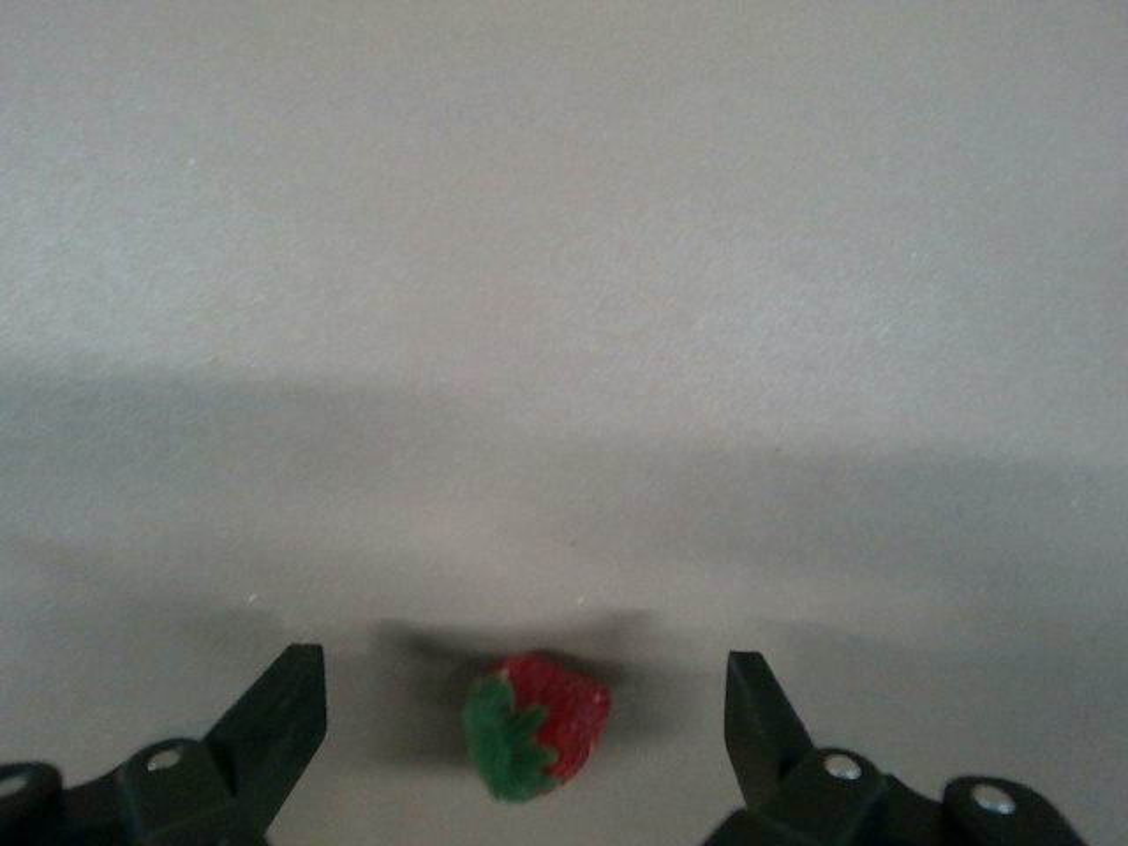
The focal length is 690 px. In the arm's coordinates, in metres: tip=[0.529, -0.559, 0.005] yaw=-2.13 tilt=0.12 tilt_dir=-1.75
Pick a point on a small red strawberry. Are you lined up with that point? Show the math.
Small red strawberry: at (534, 718)
Where the gripper would land: (526, 688)
Gap right in the image ≈ 0.002 m
Gap up in the image ≈ -0.003 m
Image right, in the arm's axes = (cos(yaw), sin(yaw)) = (cos(-2.13), sin(-2.13)) = (-0.531, -0.848)
Image up, in the arm's axes = (-sin(yaw), cos(yaw)) = (0.848, -0.531)
Move = gap right × image right + gap up × image up = 0.002 × (-0.531, -0.848) + (-0.003) × (0.848, -0.531) = (-0.004, 0.000) m
Target = tip + move = (0.529, -0.559) + (-0.004, 0.000) = (0.525, -0.559) m
Distance to move = √((-0.004)² + 0.000²) = 0.004 m
Lined up (within 0.02 m)? 0.004 < 0.02, so yes
